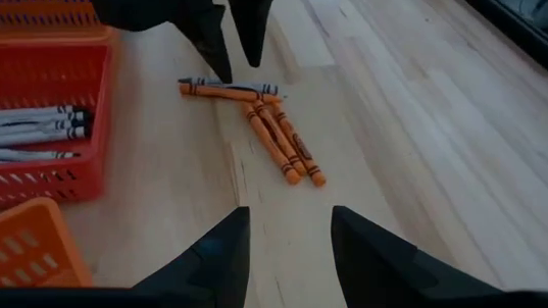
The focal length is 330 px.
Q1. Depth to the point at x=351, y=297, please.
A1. roughly 8.8 cm

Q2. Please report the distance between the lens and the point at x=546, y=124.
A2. roughly 33.7 cm

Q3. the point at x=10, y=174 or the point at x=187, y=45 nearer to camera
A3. the point at x=10, y=174

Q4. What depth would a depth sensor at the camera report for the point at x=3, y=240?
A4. roughly 15.4 cm

